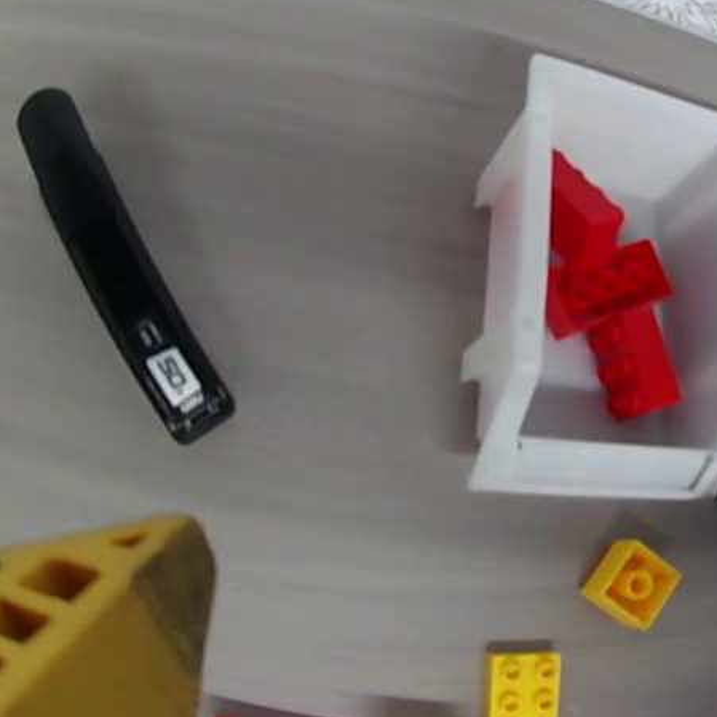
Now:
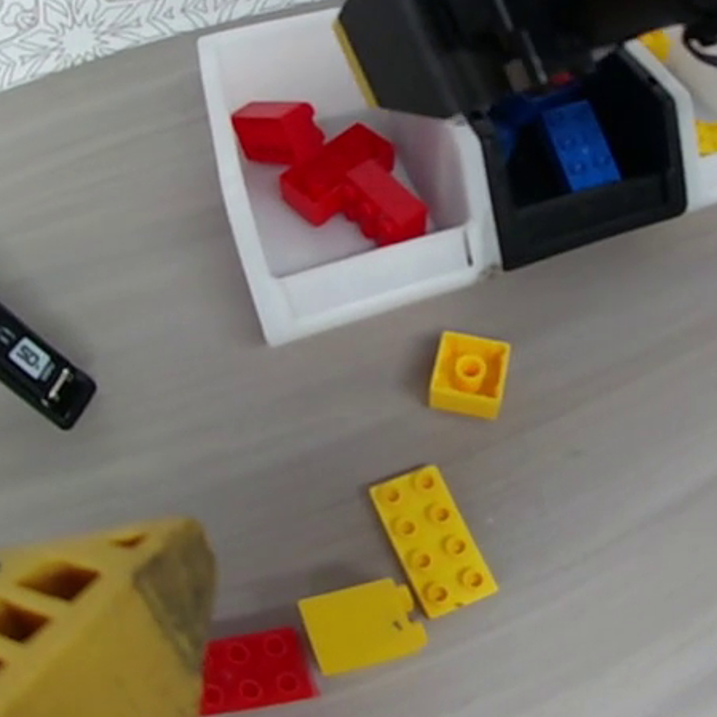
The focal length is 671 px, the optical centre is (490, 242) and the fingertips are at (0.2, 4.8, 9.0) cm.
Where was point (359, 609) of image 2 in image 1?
out of view
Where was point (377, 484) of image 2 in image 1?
[504, 653]
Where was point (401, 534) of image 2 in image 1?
[503, 707]
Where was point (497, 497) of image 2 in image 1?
[600, 707]
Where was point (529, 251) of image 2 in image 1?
out of view
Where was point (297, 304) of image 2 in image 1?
[525, 467]
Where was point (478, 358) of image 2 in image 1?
[649, 577]
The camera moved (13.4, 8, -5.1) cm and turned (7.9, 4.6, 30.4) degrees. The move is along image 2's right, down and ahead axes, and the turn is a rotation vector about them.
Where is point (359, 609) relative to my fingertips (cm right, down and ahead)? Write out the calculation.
Match in image 1: out of view, so can't triangulate
Depth ≈ 21.8 cm
Right of the camera ≈ -4.9 cm
Down from the camera ≈ 13.8 cm
From the fingertips = (right, down, depth) - fingertips = (-4.9, 13.8, 21.8) - (0.2, 4.8, 9.0) = (-5.1, 9.0, 12.8) cm
If I closed now, would that point be between the fingertips? no
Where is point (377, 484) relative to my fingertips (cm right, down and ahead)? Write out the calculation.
Match in image 1: (504, 653)
Lens distortion: too large to triangulate
Depth ≈ 28.2 cm
Right of the camera ≈ -5.1 cm
Down from the camera ≈ 10.8 cm
From the fingertips = (right, down, depth) - fingertips = (-5.1, 10.8, 28.2) - (0.2, 4.8, 9.0) = (-5.3, 6.0, 19.2) cm
If I closed now, would that point be between the fingertips? no
